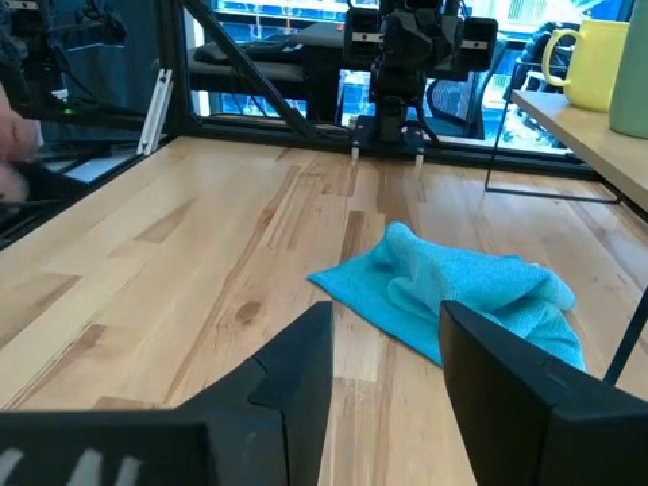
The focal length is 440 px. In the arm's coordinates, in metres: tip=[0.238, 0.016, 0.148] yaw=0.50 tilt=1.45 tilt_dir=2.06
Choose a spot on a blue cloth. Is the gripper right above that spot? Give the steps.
Blue cloth: pixel (392, 284)
Going straight down, the gripper lands: below the image
Offset right in the image ≈ 0.039 m
Offset up in the image ≈ 0.233 m
Image right, in the arm's axes = (cos(yaw), sin(yaw)) = (cos(0.50), sin(0.50)) = (0.878, 0.479)
Image up, in the arm's axes = (-sin(yaw), cos(yaw)) = (-0.479, 0.878)
Move = offset right * image right + offset up * image up = 0.039 * (0.878, 0.479) + 0.233 * (-0.479, 0.878) = (-0.077, 0.223) m
Goal = tip + move = (0.238, 0.016) + (-0.077, 0.223) = (0.161, 0.239) m
Length of the move = sqrt((-0.077)^2 + 0.223^2) = 0.236 m
Lined up (within 0.02 m)? 0.236 >= 0.02, so no
